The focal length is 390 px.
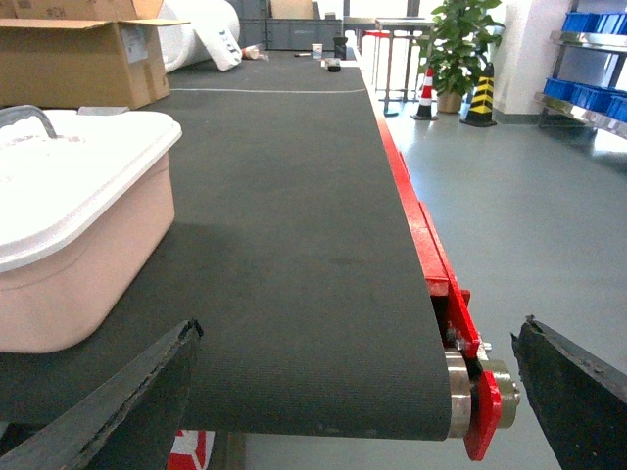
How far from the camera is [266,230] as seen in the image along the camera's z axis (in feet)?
1.935

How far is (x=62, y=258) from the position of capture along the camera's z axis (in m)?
0.328

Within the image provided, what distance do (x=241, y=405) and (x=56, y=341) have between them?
179 millimetres

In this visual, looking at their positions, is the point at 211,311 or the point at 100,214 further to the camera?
the point at 211,311

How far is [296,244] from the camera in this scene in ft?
1.823

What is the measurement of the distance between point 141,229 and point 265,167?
0.390m

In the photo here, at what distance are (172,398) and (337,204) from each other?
23.49 inches

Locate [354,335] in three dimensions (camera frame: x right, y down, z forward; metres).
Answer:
(0.035, 0.096, 0.406)

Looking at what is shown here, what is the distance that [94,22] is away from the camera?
1058 millimetres

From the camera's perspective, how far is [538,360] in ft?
0.296

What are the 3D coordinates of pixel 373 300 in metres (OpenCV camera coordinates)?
(0.062, 0.066, 0.451)

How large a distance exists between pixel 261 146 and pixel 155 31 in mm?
734

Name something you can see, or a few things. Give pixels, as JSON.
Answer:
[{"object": "box", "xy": [72, 246]}]

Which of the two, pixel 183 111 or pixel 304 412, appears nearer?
pixel 304 412

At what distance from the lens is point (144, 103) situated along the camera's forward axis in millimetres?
1280

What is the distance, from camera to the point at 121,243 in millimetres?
422

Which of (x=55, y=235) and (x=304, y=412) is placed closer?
(x=55, y=235)

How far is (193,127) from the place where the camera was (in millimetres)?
1073
